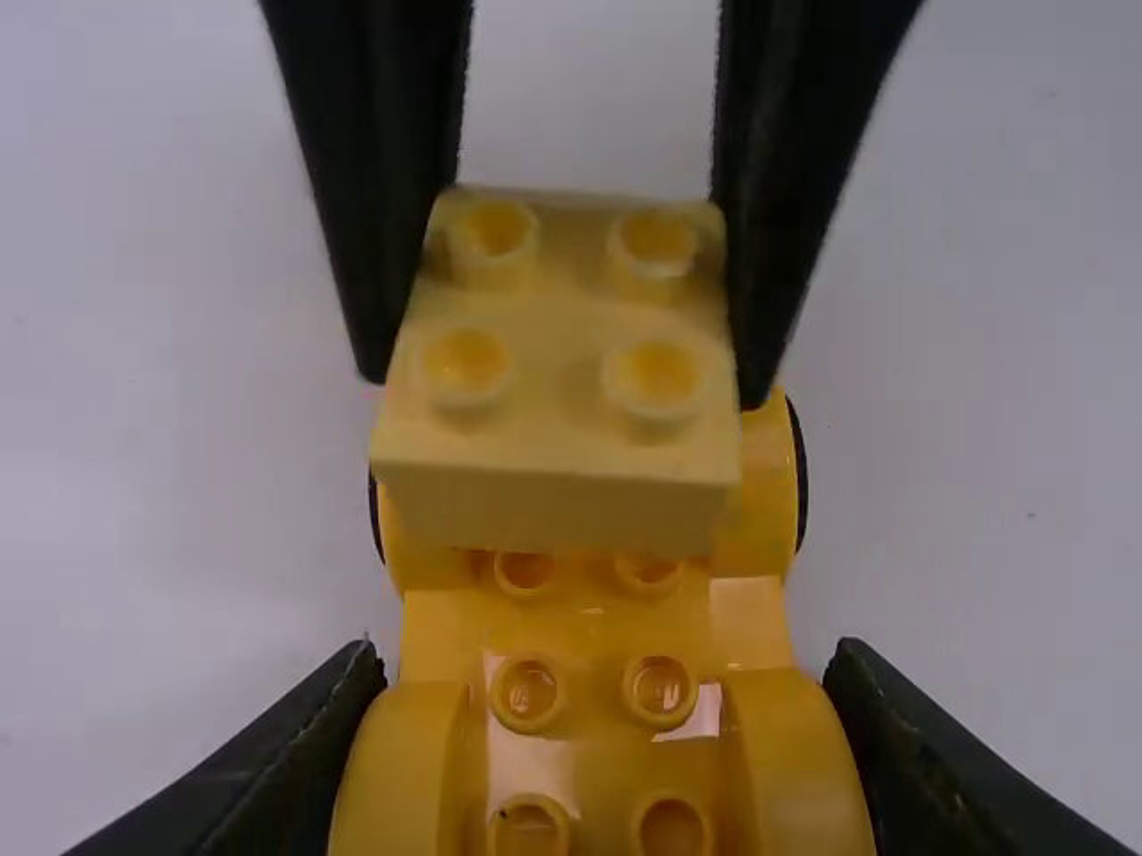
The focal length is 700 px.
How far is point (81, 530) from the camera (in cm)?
11.9
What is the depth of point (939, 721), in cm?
7.0
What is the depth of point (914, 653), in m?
0.105
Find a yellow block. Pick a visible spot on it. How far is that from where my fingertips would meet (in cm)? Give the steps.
Where the fingertips would meet: pixel (589, 687), depth ≈ 9.5 cm
Yellow block: pixel (561, 411), depth ≈ 6.8 cm
Ahead = object depth − fingertip depth = 6.8 − 9.5 = -2.7 cm
Right of the fingertips ≈ -0.3 cm
Down from the fingertips ≈ -3.7 cm
Total distance = √(ahead² + right² + down²) = √((-2.7)² + (-0.3)² + (-3.7)²) = 4.6 cm
